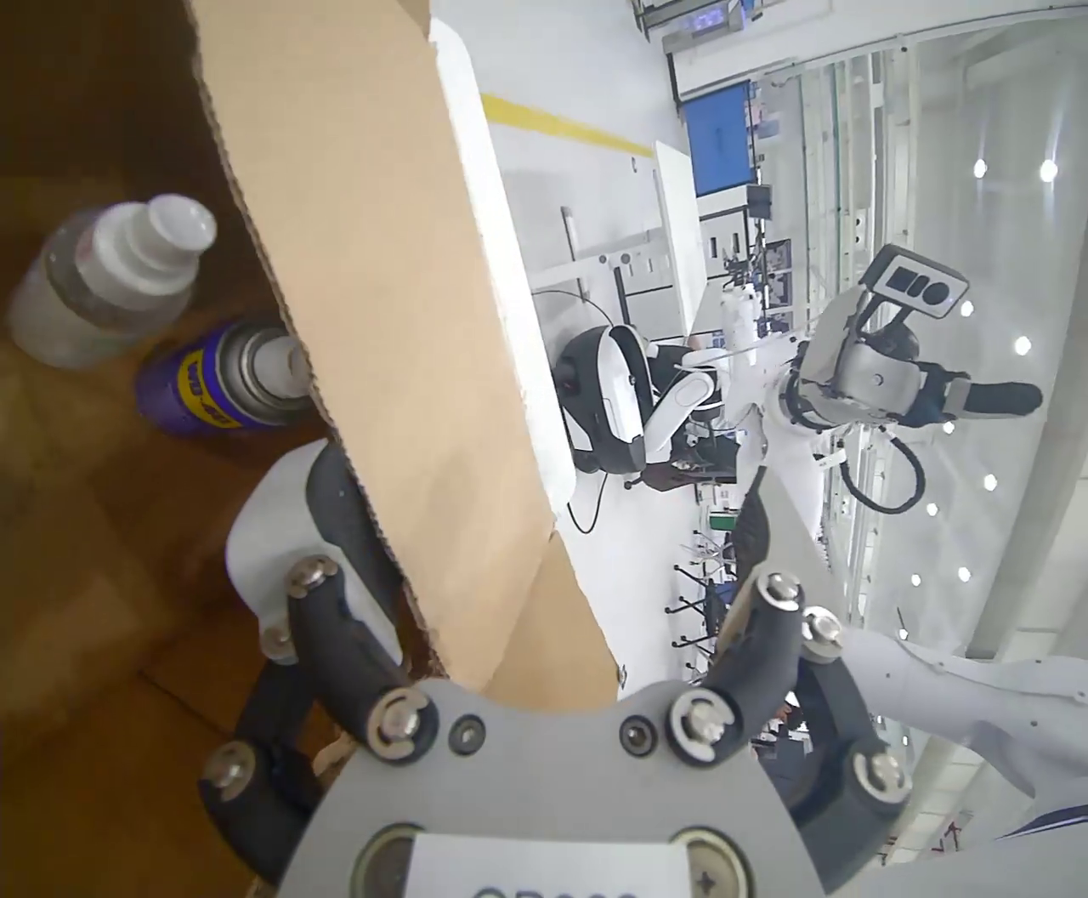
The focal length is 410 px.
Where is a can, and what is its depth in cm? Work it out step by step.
Pixel: (206, 388)
Edge pixels: (201, 337), (234, 430)
Size in pixels = √((234 - 201)² + (430 - 337)²) = 99 px
True size ≈ 3.9 cm
Depth = focal length · true size / size in pixels = 410 · 3.9 / 99 = 16.2 cm
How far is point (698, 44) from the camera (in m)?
4.880
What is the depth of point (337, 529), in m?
0.091
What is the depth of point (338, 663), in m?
0.065
